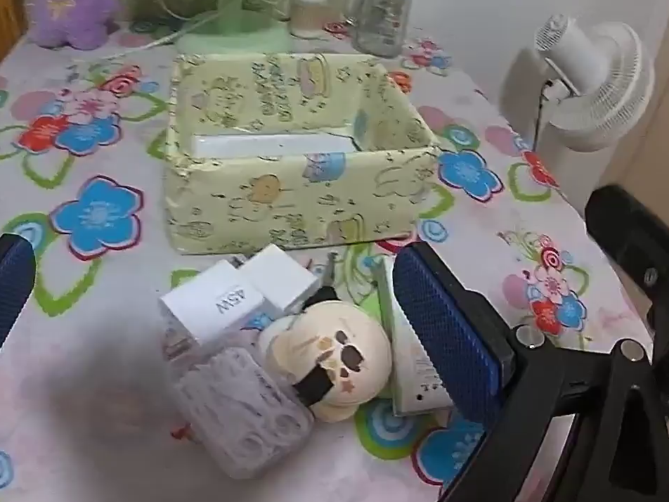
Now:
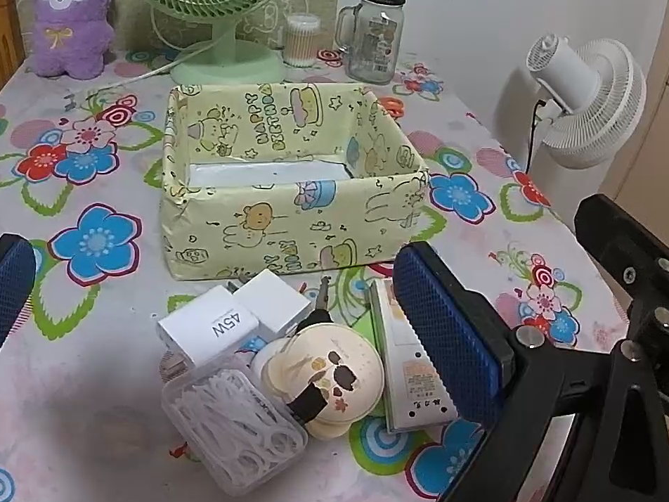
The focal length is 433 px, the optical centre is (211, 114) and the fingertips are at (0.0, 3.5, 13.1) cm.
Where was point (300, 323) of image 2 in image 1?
[306, 300]
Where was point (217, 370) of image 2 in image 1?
[221, 349]
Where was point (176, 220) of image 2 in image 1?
[179, 192]
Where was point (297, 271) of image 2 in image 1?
[304, 246]
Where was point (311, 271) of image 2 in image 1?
[318, 247]
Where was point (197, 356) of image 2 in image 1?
[200, 334]
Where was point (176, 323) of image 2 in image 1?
[179, 299]
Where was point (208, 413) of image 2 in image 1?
[211, 393]
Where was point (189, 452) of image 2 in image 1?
[191, 434]
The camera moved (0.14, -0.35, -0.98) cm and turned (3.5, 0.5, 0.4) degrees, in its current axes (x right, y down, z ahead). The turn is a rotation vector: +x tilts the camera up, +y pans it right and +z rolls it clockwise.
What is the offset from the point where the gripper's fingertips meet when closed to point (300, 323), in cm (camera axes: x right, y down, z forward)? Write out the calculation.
In image 1: (306, 300)
Lens distortion: too large to triangulate
Depth by eye ≈ 29.1 cm
Right of the camera ≈ 6.6 cm
Down from the camera ≈ 15.5 cm
From the fingertips = (right, down, depth) − fingertips = (6.6, 15.5, 29.1) − (0.0, 3.5, 13.1) = (6.6, 12.0, 16.0) cm
If I closed now, would that point be between the fingertips? no
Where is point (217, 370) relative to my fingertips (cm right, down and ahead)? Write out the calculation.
In image 1: (221, 349)
Lens distortion: too large to triangulate
Depth by eye ≈ 24.6 cm
Right of the camera ≈ 0.4 cm
Down from the camera ≈ 16.6 cm
From the fingertips = (right, down, depth) − fingertips = (0.4, 16.6, 24.6) − (0.0, 3.5, 13.1) = (0.4, 13.1, 11.5) cm
If I closed now, would that point be between the fingertips? no
